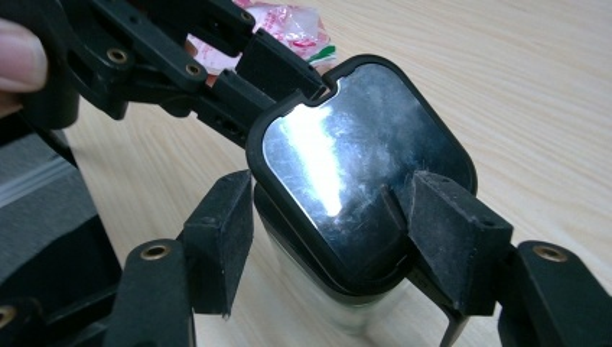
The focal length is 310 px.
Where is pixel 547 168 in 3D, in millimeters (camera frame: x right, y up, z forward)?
(181, 4, 232)

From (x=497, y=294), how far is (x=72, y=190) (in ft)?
4.325

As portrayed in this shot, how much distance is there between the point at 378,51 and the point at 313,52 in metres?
0.095

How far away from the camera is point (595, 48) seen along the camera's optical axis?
31.0cm

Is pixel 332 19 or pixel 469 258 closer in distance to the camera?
pixel 469 258

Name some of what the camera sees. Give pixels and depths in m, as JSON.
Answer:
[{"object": "hinged lid", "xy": [347, 161], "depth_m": 0.122}]

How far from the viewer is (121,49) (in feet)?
0.359

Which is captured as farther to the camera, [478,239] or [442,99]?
[442,99]

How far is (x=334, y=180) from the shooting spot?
11.9cm

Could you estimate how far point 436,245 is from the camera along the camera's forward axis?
79 mm

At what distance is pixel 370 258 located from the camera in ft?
0.371

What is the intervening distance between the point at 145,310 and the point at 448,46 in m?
0.369

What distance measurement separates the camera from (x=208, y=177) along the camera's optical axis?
0.257 m

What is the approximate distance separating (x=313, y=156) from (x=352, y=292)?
0.051m

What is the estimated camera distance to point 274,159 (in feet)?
0.381

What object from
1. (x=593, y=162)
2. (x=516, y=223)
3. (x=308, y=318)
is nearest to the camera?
(x=308, y=318)

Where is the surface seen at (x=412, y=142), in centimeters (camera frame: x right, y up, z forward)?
(4.4, 1.3, 12.9)

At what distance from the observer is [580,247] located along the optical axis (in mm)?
195
